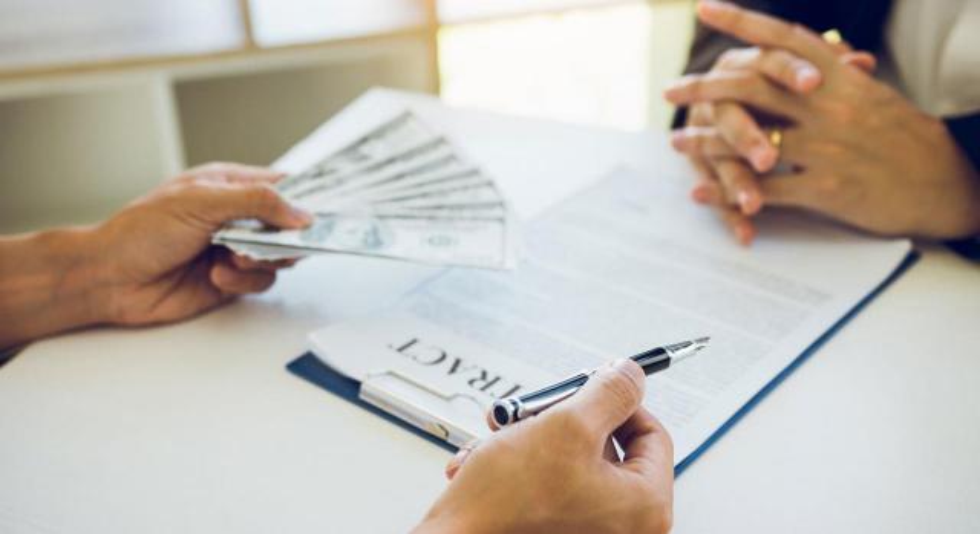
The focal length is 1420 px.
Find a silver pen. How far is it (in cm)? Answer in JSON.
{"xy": [579, 380], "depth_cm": 65.0}
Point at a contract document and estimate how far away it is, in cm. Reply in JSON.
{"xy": [628, 303], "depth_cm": 77.1}
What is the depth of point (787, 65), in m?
0.853
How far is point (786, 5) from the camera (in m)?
1.007
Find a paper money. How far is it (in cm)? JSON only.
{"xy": [389, 204], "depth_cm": 81.1}
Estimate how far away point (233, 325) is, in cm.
78.5
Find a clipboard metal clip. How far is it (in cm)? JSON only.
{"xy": [417, 404], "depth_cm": 69.3}
